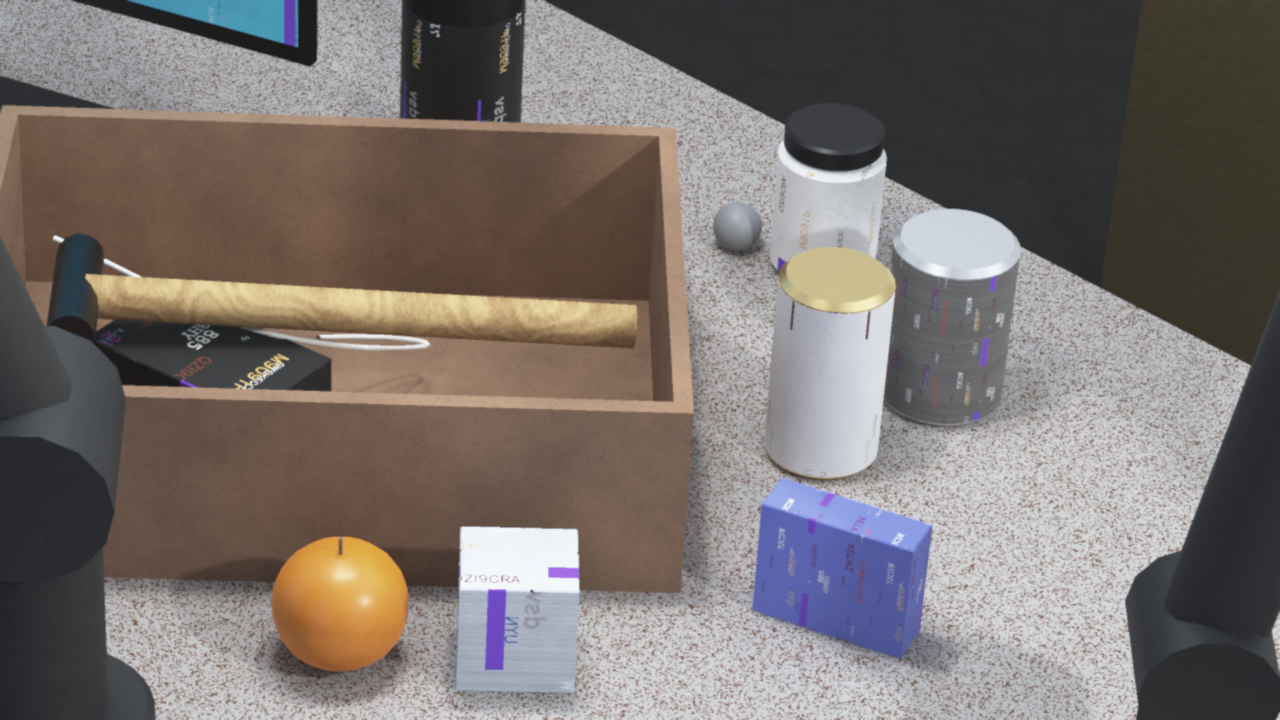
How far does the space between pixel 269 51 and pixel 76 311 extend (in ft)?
0.927

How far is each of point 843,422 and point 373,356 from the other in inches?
11.61

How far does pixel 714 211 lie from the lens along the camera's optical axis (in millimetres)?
2347

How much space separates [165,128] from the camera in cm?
217.4

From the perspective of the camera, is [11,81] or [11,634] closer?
[11,634]

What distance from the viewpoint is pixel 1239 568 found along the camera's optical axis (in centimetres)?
175.1

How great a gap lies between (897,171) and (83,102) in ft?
4.700

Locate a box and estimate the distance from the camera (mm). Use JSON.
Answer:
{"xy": [841, 567], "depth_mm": 1959}

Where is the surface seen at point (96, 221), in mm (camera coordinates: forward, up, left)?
(2209, 83, 327)

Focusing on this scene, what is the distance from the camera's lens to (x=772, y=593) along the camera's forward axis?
1989mm

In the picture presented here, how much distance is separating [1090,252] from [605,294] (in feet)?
4.634

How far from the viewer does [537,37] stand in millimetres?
2526

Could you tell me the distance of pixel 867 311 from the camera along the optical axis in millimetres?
2043

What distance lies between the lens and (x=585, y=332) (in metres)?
2.058

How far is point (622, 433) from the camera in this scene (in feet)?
6.402

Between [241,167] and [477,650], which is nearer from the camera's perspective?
[477,650]

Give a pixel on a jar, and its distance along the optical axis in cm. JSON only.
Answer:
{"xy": [828, 182], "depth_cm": 222.7}

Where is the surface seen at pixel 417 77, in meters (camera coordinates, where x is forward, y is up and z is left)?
(2.253, 0.173, 0.137)
